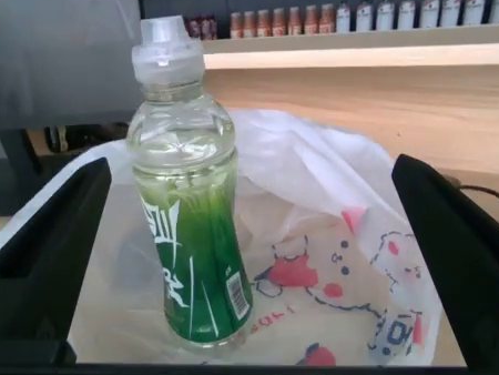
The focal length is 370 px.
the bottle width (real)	6.0 centimetres
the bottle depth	21.9 centimetres
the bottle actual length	22.4 centimetres
